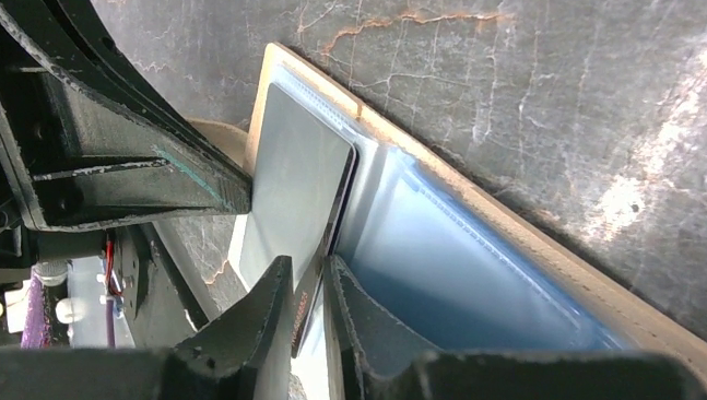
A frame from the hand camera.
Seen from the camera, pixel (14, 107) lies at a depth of 0.151 m.
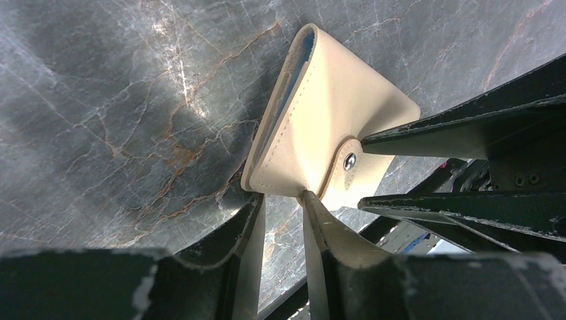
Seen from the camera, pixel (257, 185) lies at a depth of 0.129 m.
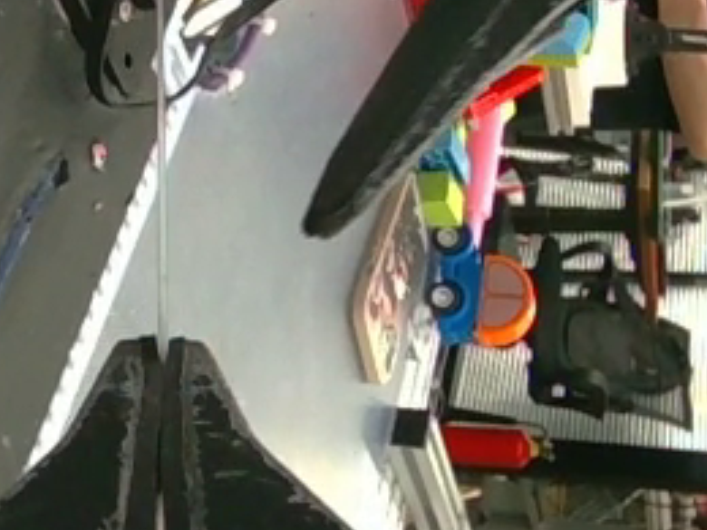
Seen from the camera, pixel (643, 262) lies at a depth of 3.583 m.
